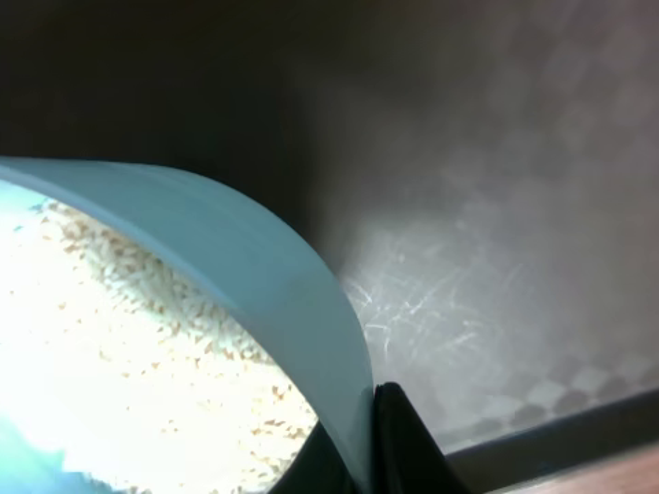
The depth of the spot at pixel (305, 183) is 13.5 cm.
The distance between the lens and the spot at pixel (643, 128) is 12.7 cm.
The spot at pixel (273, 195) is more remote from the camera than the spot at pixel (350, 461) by 7.1 cm.
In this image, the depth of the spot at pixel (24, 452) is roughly 12.7 cm.
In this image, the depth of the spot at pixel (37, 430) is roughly 12.7 cm.
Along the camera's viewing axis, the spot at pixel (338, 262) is 14.4 cm out.
